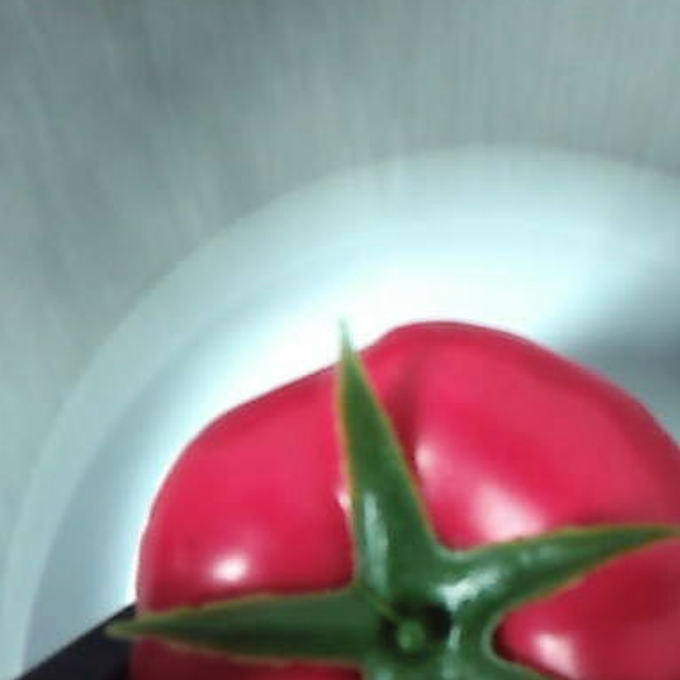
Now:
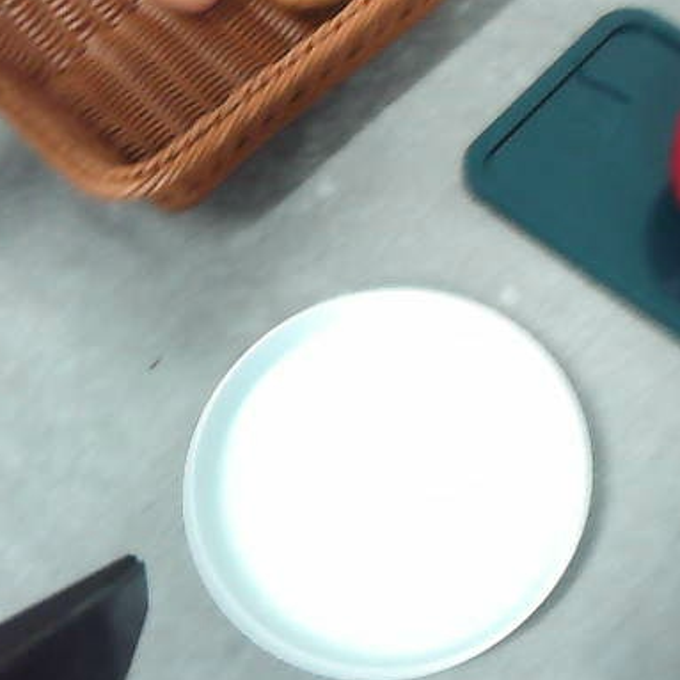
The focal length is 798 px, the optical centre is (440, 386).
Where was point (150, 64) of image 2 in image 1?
out of view
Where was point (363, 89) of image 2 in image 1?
out of view
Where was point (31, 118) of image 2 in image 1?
out of view
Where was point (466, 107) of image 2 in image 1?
out of view
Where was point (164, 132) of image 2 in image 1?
out of view
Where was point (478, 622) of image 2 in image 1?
out of view
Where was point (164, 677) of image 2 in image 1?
out of view
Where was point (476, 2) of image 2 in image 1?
out of view
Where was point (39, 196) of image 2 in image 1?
out of view
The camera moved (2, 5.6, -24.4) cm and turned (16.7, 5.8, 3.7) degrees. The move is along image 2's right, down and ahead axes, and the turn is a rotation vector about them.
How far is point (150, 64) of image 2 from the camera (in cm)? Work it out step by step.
In image 1: out of view, so can't triangulate
Depth by eye ≈ 48.6 cm
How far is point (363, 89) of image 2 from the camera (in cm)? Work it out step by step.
In image 1: out of view, so can't triangulate
Depth by eye ≈ 47.9 cm
